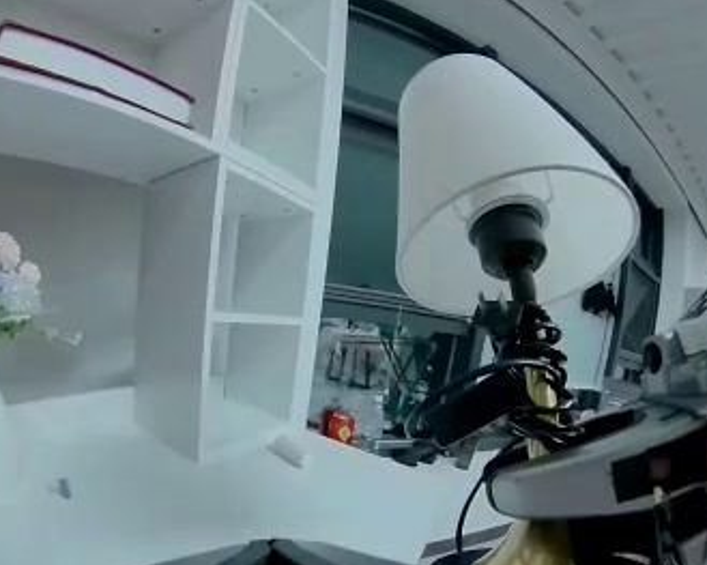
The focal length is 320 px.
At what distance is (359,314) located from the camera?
1.32 metres

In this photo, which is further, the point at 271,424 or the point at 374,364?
the point at 374,364

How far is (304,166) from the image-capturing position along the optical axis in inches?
28.53

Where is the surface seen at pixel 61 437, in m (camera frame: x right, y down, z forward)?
(-0.507, 0.250, 0.373)

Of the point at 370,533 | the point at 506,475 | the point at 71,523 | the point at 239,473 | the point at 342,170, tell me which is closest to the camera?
the point at 506,475

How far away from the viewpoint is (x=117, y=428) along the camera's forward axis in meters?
0.47

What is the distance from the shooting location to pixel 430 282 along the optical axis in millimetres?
253

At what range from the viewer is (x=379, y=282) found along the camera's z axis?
146.1 centimetres

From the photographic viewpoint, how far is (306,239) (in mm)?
708

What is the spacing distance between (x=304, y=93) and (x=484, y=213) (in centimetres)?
68.6

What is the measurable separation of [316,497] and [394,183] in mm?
1375

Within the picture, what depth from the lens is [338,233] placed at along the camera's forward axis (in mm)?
1360

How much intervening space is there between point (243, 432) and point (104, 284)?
1.341ft

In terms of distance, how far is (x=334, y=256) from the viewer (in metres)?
1.34

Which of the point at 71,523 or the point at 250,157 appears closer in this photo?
the point at 71,523

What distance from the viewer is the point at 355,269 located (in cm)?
139.7

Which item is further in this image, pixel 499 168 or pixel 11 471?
pixel 11 471

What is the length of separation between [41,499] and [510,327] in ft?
1.73

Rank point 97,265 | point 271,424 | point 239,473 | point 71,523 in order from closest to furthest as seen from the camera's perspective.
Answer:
point 71,523
point 239,473
point 97,265
point 271,424

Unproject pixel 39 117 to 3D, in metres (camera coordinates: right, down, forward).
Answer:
(-0.360, -0.241, 0.285)

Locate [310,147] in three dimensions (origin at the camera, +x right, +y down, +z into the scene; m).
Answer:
(-0.084, -0.300, 0.724)

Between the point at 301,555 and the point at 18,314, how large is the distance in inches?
15.75

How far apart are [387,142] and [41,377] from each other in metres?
1.56
